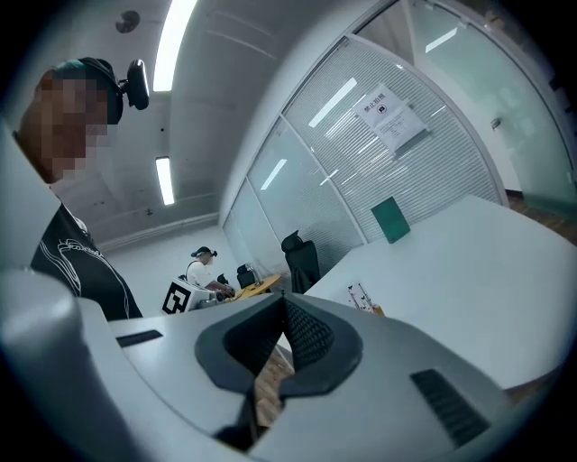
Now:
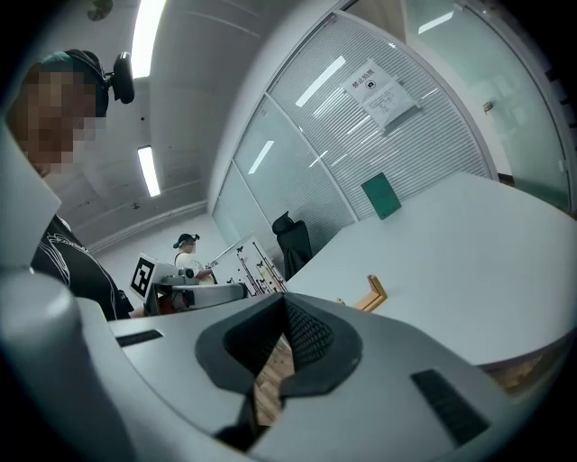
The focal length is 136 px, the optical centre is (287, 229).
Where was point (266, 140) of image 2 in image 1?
[279, 158]
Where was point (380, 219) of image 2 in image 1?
[388, 243]
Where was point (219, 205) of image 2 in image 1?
[230, 218]
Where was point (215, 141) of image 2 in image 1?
[229, 156]
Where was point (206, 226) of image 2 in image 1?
[217, 238]
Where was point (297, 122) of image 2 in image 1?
[308, 142]
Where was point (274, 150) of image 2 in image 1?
[286, 168]
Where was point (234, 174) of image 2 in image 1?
[247, 190]
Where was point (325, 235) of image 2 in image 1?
[333, 256]
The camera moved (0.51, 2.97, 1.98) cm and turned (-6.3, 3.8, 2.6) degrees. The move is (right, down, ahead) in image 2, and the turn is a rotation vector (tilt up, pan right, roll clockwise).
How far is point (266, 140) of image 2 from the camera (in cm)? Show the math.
In image 1: (279, 158)
Lens distortion: too large to triangulate
Estimated depth: about 142.4 cm
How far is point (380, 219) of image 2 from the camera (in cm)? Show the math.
In image 1: (388, 243)
Lens distortion: too large to triangulate
Estimated depth: about 78.8 cm
